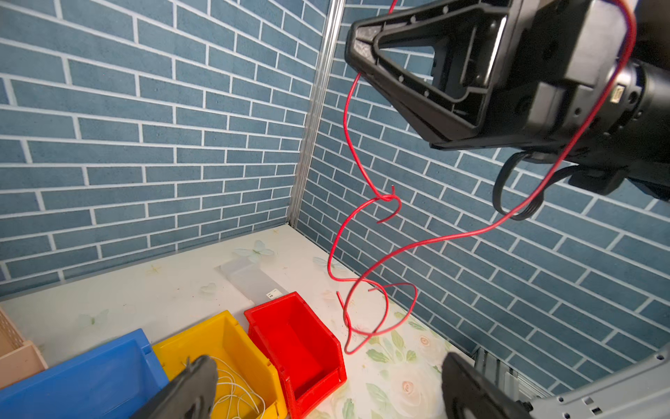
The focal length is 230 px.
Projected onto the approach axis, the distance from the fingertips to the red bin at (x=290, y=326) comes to 29.4 cm.
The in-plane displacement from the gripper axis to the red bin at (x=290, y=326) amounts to 7.9 cm left and 32.1 cm down.
